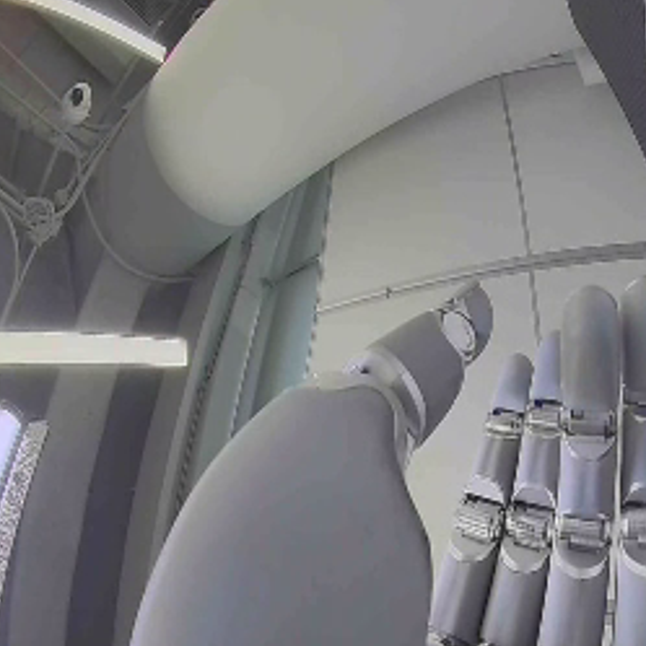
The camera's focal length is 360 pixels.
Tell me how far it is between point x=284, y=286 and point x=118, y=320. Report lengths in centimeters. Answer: 101.6
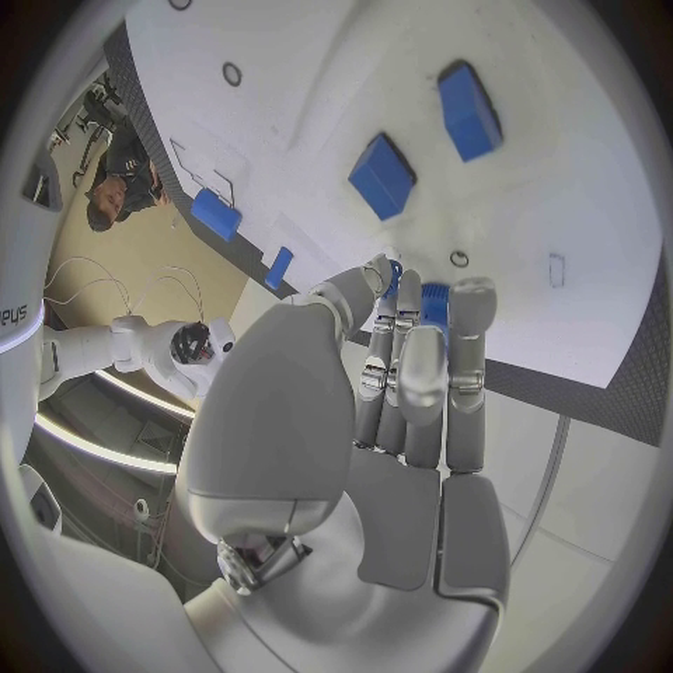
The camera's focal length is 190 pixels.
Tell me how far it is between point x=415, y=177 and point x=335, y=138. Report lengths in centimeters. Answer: 3.8
